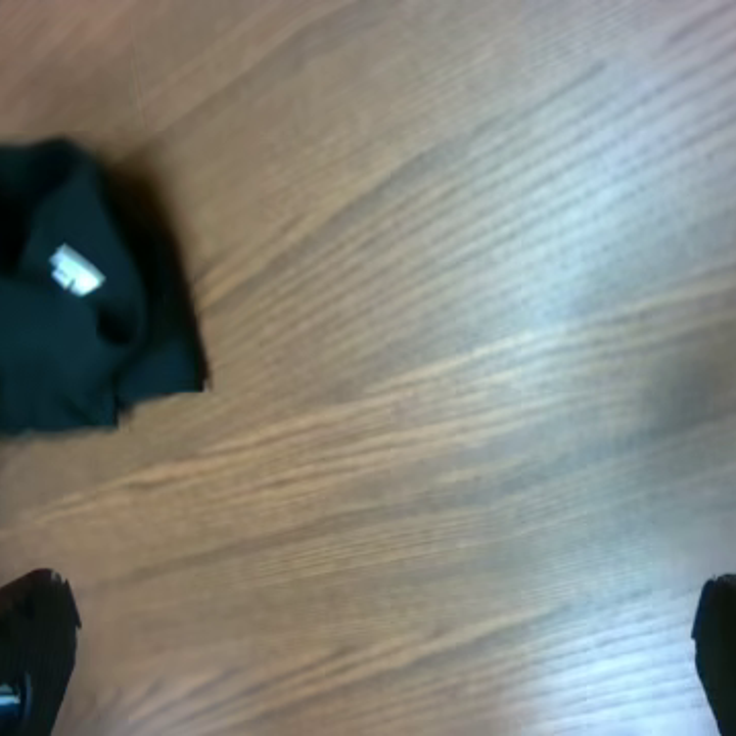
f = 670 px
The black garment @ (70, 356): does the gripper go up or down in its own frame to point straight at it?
Down.
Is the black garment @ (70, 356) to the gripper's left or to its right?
Left.
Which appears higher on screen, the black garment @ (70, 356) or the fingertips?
The black garment @ (70, 356).
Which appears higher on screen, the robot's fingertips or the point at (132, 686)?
The robot's fingertips.
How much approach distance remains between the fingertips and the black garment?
~34.0 cm.
